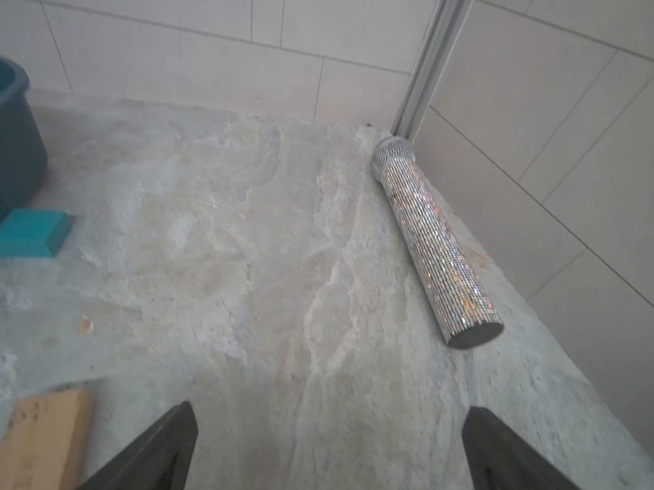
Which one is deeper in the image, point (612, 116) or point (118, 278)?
Point (612, 116)
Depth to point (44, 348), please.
About 15.3 centimetres
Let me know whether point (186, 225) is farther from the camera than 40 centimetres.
No
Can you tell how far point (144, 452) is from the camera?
About 7.0 centimetres
